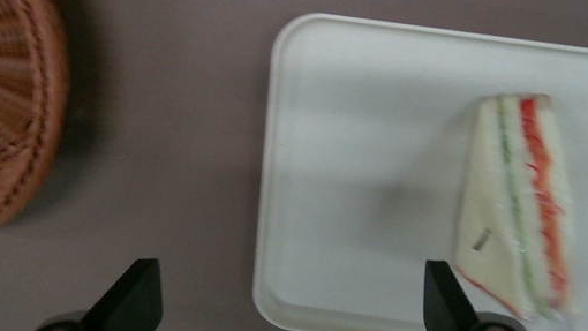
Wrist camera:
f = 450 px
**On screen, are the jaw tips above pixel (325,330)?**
Yes

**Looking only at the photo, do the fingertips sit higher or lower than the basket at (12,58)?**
Lower

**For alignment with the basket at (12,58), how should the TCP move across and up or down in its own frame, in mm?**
Left by 225 millimetres / up by 71 millimetres

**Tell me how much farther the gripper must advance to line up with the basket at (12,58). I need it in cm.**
Roughly 18.6 centimetres

